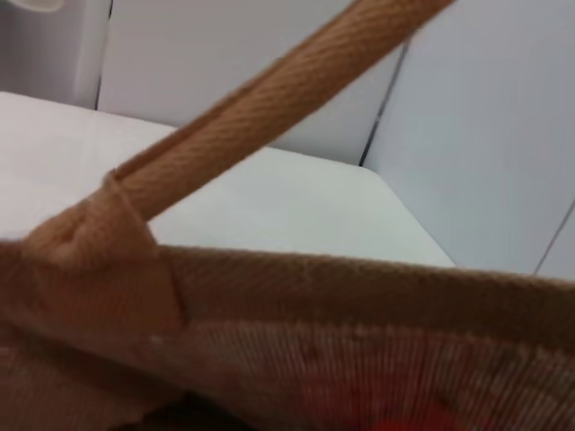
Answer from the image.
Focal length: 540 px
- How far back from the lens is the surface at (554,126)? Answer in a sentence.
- The surface at (554,126) sits 49.5 centimeters from the camera.
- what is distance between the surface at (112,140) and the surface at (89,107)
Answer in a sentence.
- The 3D distance between the surface at (112,140) and the surface at (89,107) comes to 11.1 centimeters.
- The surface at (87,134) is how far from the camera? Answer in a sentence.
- The estimated depth of the surface at (87,134) from the camera is 64.3 centimeters.
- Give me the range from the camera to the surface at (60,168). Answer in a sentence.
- The distance from the camera to the surface at (60,168) is 54.7 centimeters.
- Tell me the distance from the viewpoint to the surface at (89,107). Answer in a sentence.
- The depth of the surface at (89,107) is 72.8 centimeters.
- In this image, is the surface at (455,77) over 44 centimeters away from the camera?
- Yep
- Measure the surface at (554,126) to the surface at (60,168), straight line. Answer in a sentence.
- The segment joining the surface at (554,126) and the surface at (60,168) has a length of 47.1 centimeters.
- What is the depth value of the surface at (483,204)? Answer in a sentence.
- The surface at (483,204) has a depth from the camera of 57.7 centimeters.
